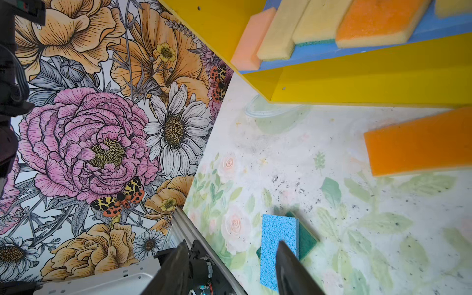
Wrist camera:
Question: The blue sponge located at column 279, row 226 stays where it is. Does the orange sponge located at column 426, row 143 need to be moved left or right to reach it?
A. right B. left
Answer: B

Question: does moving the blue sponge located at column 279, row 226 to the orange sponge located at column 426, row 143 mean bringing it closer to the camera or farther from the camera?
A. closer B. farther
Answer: A

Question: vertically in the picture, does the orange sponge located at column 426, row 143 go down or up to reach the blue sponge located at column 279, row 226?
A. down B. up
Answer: A

